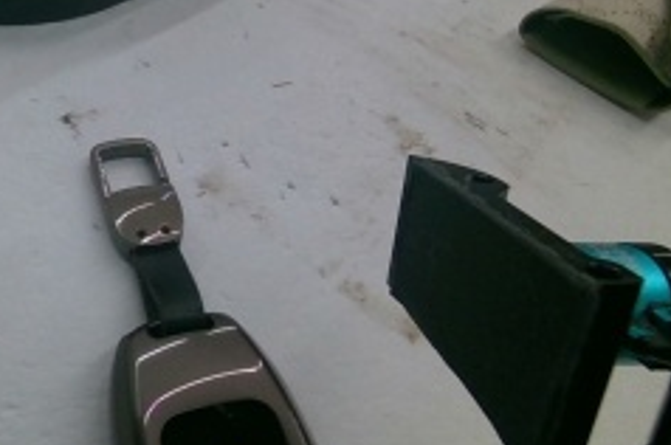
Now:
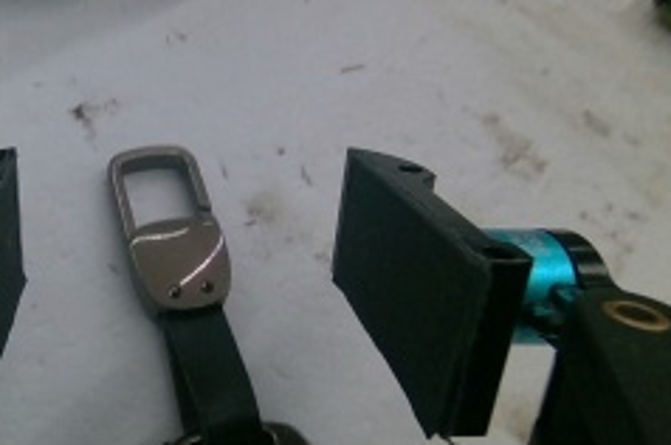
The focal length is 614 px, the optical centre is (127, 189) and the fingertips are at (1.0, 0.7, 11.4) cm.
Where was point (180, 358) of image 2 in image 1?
[146, 278]
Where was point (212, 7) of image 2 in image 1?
[171, 42]
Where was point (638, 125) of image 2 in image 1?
[508, 121]
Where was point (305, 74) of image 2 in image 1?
[245, 89]
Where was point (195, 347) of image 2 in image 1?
[157, 270]
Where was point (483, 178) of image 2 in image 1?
[384, 160]
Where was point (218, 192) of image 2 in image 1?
[176, 173]
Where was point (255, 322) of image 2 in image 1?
[205, 261]
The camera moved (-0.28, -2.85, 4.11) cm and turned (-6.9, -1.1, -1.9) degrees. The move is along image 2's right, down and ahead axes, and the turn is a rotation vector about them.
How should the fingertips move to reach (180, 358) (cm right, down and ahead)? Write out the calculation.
Match in image 1: (146, 278)
Lens distortion: small
Corrected for the turn = (146, 278) rotated by (6.9, 1.1, 1.9) degrees = (156, 204)
Parallax in y = 204 − 358 = -154 px
Pixels from centre = 204 − 189 = 15 px
Depth = (focal length × move down − pixels from centre × move ahead) / parallax = (614 × (-2.85) − 15 × 4.11) / (-154) = (-1749.9 − 61.65) / (-154) = -1811.55 / (-154) = 11.8 cm
Right of the camera = (x − centre x) × depth / focal length = (180 − 127) × 11.8 / 614 = 1.0 cm
Down from the camera = (y − centre y) × depth / focal length = (358 − 189) × 11.8 / 614 = 3.2 cm
From the fingertips = (right, down, depth) − fingertips = (1.0, 3.2, 11.8) − (1.0, 0.7, 11.4) = (0.0, 2.5, 0.4) cm
If I closed now, would that point be between the fingertips? no
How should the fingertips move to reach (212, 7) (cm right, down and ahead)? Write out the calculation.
Match in image 1: (171, 42)
Lens distortion: small
Corrected for the turn = (171, 42) rotated by (6.9, 1.1, 1.9) degrees = (191, -37)
Parallax in y = -37 − 7 = -44 px
Pixels from centre = -37 − 189 = -226 px
Depth = (focal length × move down − pixels from centre × move ahead) / parallax = (614 × (-2.85) − (-226) × 4.11) / (-44) = (-1749.9 − (-928.86)) / (-44) = -821.04 / (-44) = 18.7 cm
Right of the camera = (x − centre x) × depth / focal length = (212 − 127) × 18.7 / 614 = 2.6 cm
Down from the camera = (y − centre y) × depth / focal length = (7 − 189) × 18.7 / 614 = -5.5 cm
From the fingertips = (right, down, depth) − fingertips = (2.6, -5.5, 18.7) − (1.0, 0.7, 11.4) = (1.6, -6.2, 7.3) cm
If I closed now, would that point be between the fingertips? no
